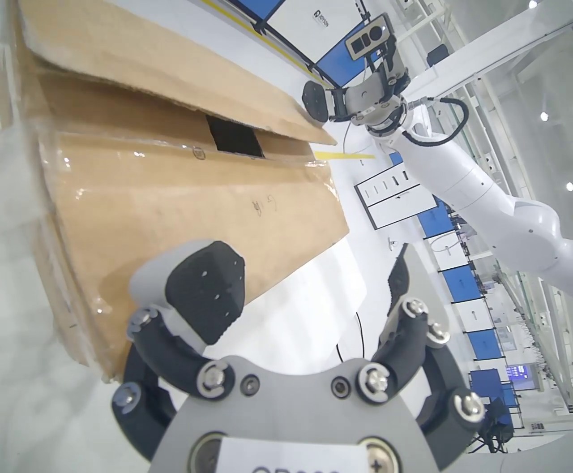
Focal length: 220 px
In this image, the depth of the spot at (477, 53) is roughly 349.3cm.
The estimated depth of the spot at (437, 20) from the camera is 400.8cm.
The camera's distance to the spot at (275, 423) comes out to 5.0cm.
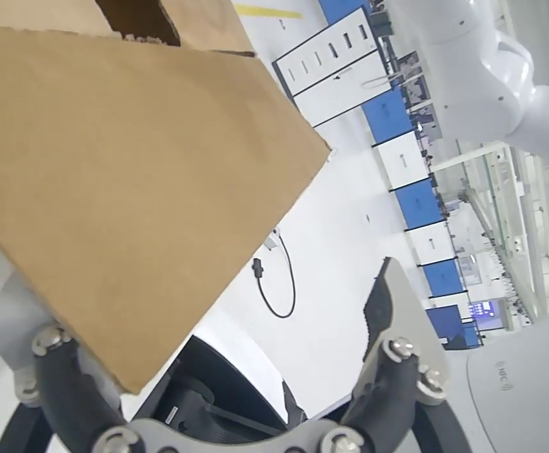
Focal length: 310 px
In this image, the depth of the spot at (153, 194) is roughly 11.6cm.
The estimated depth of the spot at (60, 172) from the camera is 8.9cm.
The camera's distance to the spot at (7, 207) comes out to 7.2cm.
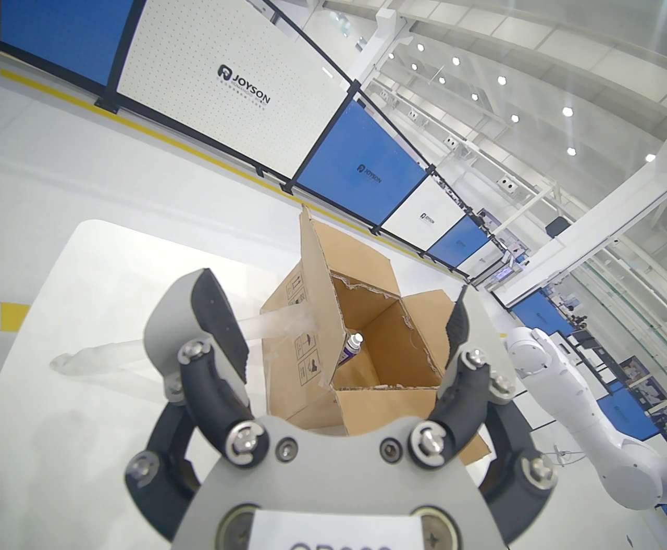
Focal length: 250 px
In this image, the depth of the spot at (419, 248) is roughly 405.9cm.
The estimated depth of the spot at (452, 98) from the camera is 622.1cm.
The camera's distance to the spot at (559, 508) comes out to 177.3cm.
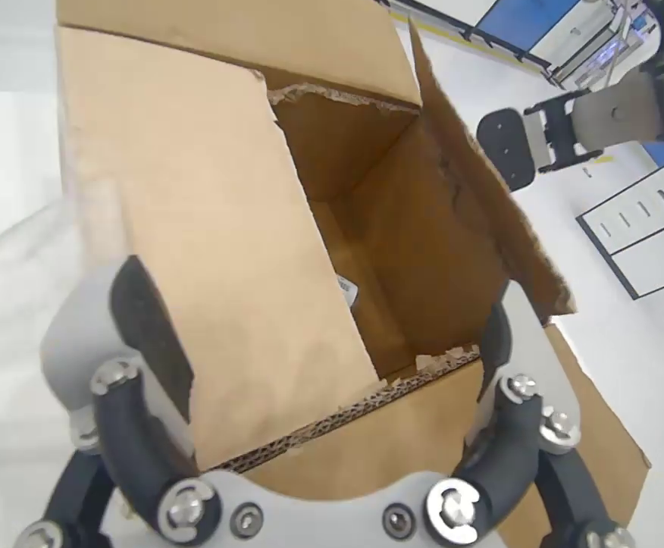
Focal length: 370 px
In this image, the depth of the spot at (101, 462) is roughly 7.7cm.
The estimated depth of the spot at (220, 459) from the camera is 13.4cm.
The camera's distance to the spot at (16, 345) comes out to 23.5cm.
